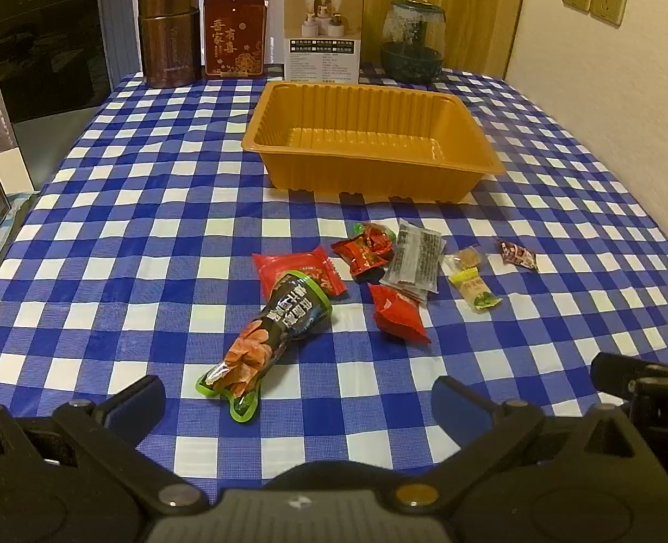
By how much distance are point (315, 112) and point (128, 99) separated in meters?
0.344

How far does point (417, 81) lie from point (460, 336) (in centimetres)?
58.6

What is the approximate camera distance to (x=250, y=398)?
0.820 feet

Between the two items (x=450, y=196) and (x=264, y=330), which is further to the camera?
(x=450, y=196)

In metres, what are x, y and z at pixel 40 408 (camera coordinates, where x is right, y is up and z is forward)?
(-0.209, -0.099, 0.223)

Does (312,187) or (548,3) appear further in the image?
(548,3)

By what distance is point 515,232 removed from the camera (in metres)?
0.422

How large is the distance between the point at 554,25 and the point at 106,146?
0.864 m

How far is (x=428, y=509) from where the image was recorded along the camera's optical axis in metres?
0.056

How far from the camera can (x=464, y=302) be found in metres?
0.343

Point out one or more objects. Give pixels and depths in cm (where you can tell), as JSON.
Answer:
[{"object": "yellow-green candy", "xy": [475, 293], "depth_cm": 33.7}, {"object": "empty orange plastic tray", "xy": [382, 140], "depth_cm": 54.1}, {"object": "glass jar", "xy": [413, 41]}, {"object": "clear grey packet", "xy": [413, 259]}, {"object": "small dark red candy", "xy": [517, 254], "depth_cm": 37.7}, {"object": "white box", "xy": [322, 31], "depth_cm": 60.4}]

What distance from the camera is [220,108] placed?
22.84 inches

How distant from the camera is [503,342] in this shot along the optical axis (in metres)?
0.314

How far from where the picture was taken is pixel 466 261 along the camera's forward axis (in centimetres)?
36.7

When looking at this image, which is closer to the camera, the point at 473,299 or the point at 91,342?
the point at 91,342

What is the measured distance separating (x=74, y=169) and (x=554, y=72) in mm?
881

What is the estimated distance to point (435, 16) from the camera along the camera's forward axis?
2.058 feet

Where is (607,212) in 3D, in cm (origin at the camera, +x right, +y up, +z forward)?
(40.1, 8.6, 48.8)
